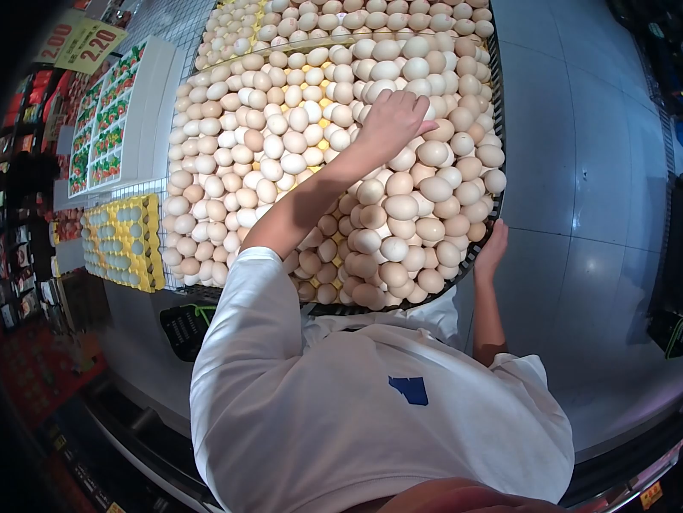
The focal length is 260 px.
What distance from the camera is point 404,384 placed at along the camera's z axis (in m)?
0.26

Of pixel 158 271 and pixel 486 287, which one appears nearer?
pixel 486 287

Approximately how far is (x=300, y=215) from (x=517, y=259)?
1479mm

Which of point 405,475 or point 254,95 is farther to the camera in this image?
point 254,95

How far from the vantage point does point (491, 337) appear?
1.300 ft

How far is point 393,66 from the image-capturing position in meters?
0.34

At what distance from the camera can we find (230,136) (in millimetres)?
510

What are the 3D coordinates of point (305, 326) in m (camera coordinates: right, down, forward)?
(-0.081, 0.151, 0.556)

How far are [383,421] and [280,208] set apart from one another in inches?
11.38

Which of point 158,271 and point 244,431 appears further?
point 158,271

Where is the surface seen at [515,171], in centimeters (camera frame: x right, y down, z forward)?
(86.6, -44.4, 106.6)

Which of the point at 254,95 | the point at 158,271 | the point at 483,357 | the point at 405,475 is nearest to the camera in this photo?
the point at 405,475

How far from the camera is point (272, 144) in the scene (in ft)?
1.62

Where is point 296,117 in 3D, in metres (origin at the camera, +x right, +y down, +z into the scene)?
(-0.100, -0.281, 0.475)

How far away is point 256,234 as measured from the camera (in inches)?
14.38

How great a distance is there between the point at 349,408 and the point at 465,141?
415 mm

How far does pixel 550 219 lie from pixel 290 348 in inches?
58.58

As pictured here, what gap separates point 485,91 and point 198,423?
2.184ft

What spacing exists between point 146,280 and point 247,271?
56.1cm

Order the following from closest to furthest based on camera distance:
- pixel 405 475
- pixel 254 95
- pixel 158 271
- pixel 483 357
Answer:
pixel 405 475 → pixel 483 357 → pixel 254 95 → pixel 158 271

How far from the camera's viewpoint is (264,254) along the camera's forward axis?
1.114 ft

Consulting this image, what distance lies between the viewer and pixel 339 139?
0.46 meters

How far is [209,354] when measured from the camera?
0.21m
